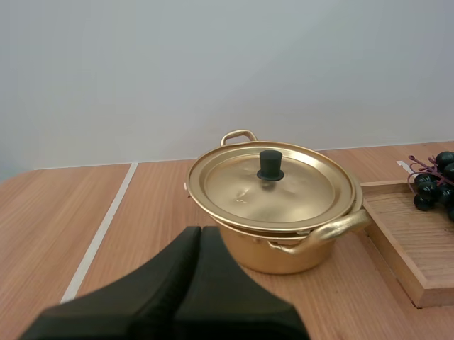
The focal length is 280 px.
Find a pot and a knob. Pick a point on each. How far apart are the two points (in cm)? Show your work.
Pot: at (266, 258), depth ≈ 24.9 cm
Knob: at (269, 164), depth ≈ 26.9 cm
Difference across the image ≈ 8.6 cm
Depth difference = 26.9 - 24.9 = 2.0 cm
Distance = √(difference across the image² + depth difference²) = √(8.6² + 2.0²) = 8.8 cm
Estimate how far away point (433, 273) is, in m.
0.252
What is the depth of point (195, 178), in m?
0.286
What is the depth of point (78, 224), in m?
0.352
